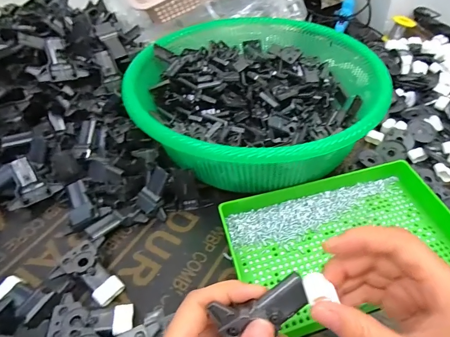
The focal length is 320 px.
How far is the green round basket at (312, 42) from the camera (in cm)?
45.6
